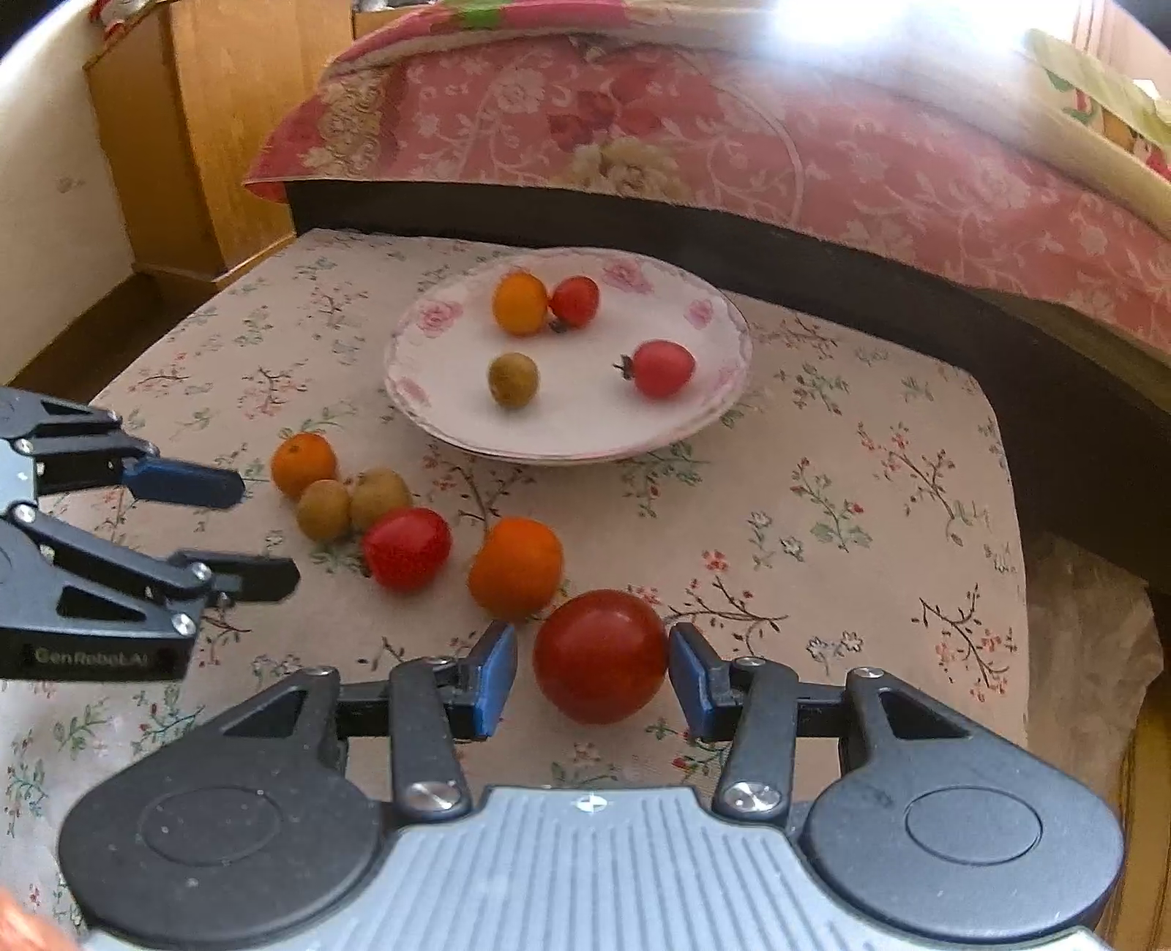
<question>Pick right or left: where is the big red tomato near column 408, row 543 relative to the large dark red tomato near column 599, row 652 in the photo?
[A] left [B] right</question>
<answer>[A]</answer>
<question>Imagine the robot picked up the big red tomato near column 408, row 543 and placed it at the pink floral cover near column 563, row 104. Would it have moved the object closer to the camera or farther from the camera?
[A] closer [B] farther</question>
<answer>[B]</answer>
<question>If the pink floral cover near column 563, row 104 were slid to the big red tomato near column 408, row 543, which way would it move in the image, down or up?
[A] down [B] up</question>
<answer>[A]</answer>
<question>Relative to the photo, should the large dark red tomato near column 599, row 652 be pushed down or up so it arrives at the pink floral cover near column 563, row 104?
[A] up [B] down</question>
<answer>[A]</answer>
